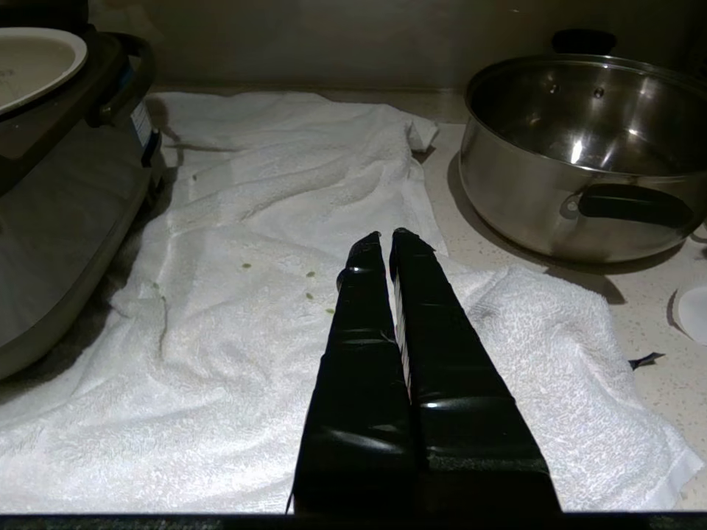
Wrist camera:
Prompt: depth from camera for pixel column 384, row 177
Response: 20.5 inches

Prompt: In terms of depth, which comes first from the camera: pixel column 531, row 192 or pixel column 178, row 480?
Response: pixel column 178, row 480

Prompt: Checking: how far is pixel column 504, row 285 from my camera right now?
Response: 12.2 inches

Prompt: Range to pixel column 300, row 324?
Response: 14.9 inches

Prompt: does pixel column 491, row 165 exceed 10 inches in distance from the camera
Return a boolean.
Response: true

